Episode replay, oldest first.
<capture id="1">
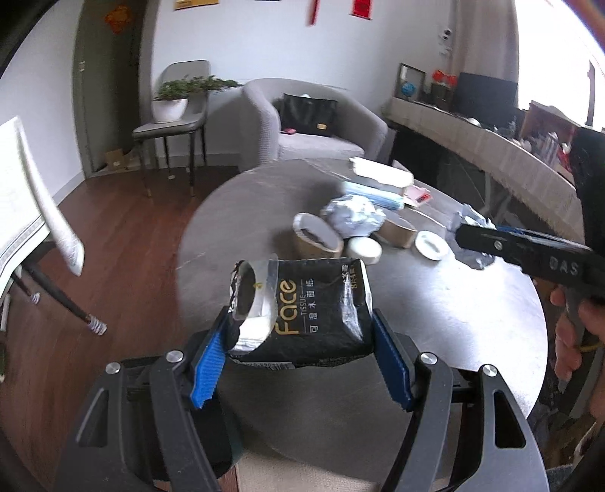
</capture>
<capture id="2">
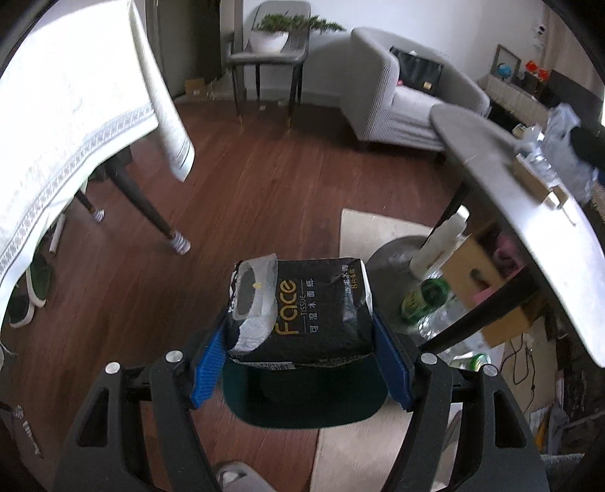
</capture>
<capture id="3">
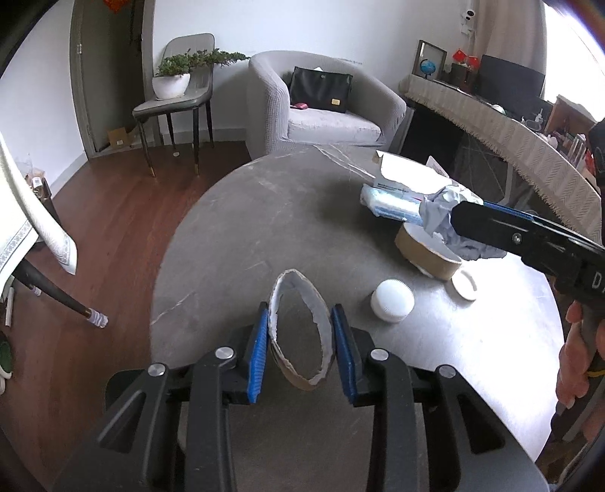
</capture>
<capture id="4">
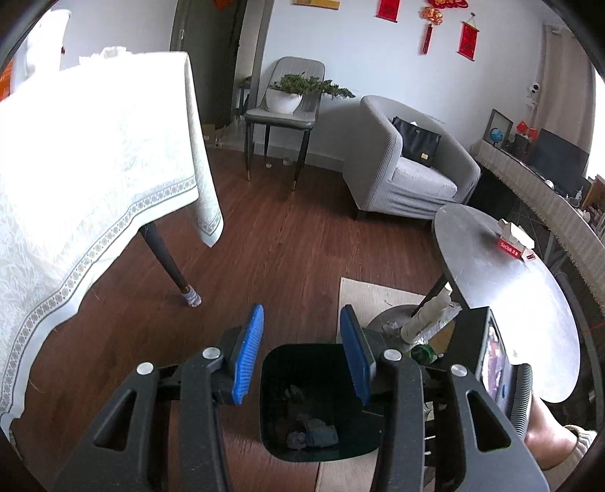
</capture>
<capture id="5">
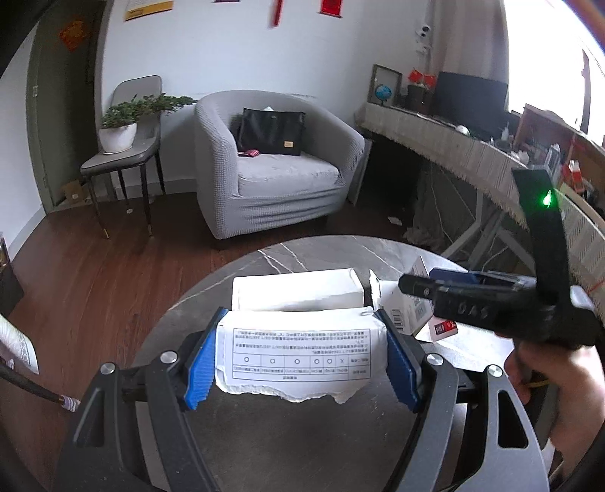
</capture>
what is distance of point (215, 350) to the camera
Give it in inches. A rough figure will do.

3 inches

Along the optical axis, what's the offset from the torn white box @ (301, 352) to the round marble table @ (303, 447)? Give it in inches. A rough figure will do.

1 inch

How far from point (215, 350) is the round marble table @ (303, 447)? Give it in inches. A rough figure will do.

4 inches

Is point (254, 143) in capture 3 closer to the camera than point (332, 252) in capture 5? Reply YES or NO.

NO

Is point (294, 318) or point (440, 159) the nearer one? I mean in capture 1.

point (294, 318)

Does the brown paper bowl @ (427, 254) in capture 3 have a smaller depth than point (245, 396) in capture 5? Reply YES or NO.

NO

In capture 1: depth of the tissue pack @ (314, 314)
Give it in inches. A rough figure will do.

4 inches

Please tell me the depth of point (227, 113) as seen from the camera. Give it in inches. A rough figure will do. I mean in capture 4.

87 inches

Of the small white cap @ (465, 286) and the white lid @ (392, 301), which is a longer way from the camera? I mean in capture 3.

the small white cap

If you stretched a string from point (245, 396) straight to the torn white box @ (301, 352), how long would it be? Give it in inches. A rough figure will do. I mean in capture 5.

3 inches

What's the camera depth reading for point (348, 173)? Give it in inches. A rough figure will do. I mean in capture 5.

40 inches

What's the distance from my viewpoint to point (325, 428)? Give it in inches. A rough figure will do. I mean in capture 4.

18 inches

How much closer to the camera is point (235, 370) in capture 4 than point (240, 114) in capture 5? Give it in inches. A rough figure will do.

36 inches

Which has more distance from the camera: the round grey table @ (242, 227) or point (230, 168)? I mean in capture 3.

point (230, 168)

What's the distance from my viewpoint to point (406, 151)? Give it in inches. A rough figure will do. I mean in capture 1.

55 inches

